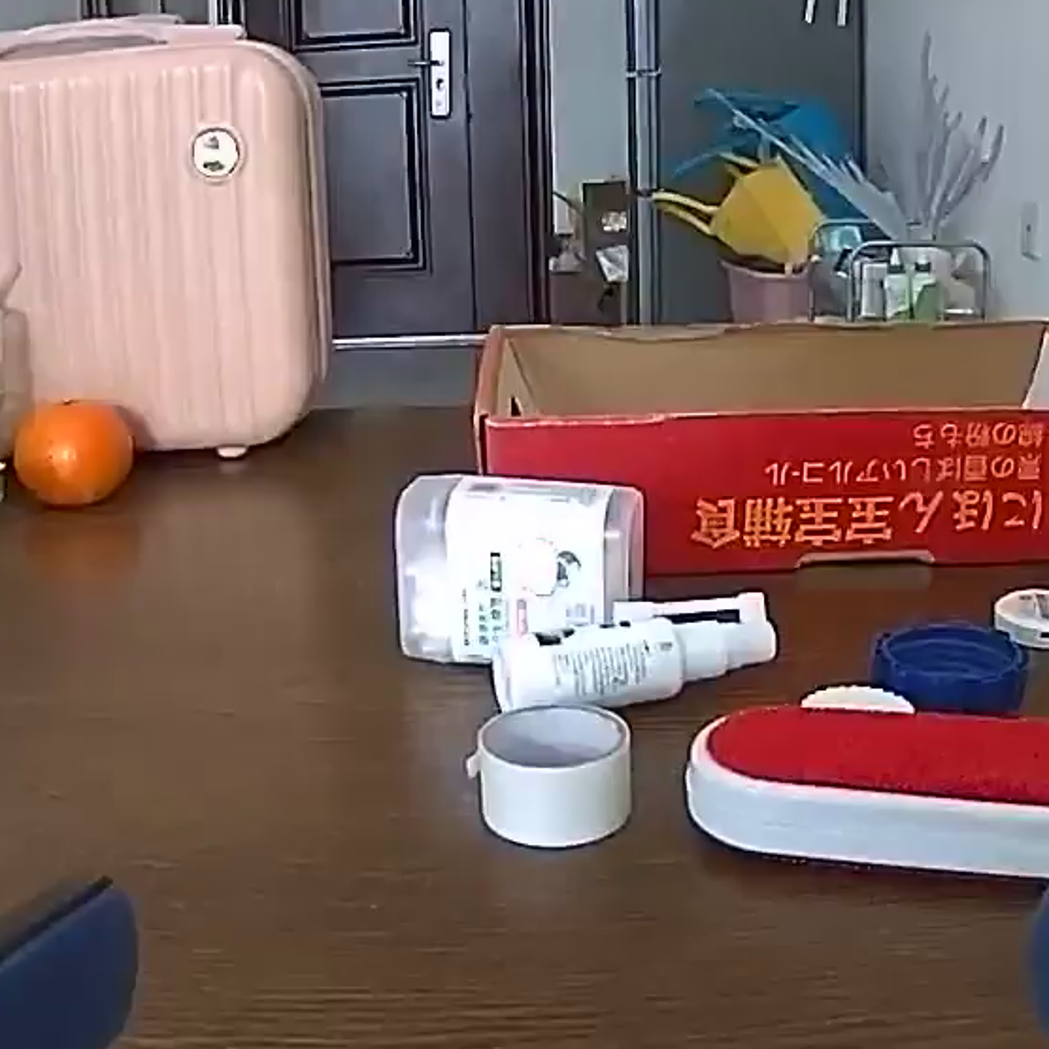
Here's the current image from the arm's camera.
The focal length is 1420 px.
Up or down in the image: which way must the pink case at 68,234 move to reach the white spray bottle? Down.
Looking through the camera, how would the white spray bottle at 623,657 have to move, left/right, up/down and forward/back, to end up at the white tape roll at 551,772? 2.2 cm left, 2.6 cm down, 7.9 cm back.
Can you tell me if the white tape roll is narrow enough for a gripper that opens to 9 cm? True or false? True.
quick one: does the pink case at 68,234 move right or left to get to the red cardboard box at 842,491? Right.
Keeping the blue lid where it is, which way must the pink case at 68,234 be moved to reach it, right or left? Right.
